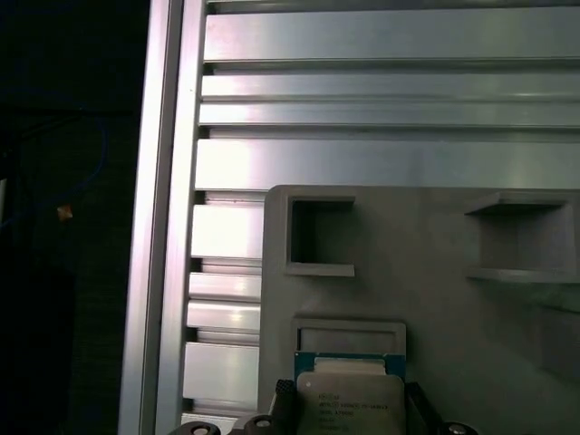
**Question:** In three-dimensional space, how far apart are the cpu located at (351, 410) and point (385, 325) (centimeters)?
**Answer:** Around 6.5 centimeters, point to point.

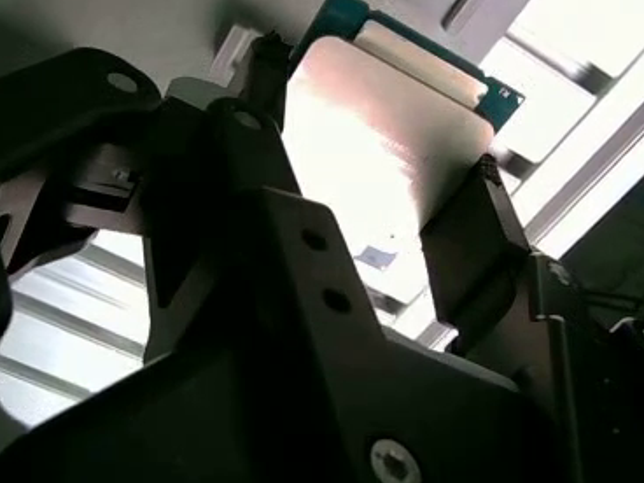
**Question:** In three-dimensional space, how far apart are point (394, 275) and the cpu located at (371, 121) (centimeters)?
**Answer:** Around 14.7 centimeters, point to point.

